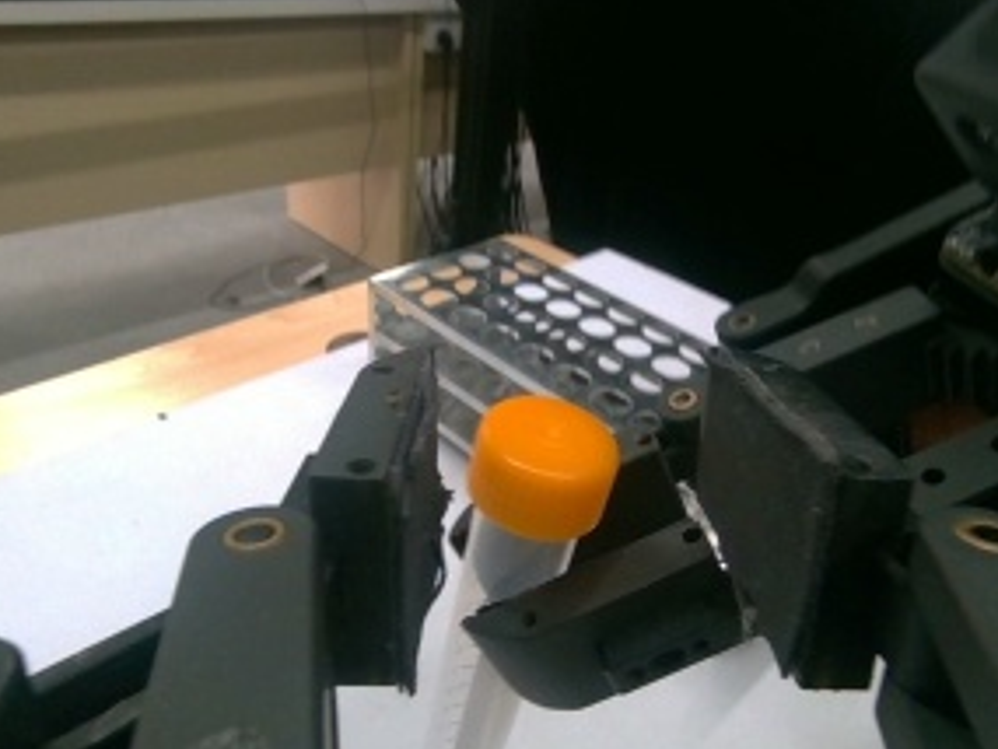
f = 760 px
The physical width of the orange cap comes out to 0.8 inches.
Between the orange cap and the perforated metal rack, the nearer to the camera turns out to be the orange cap.
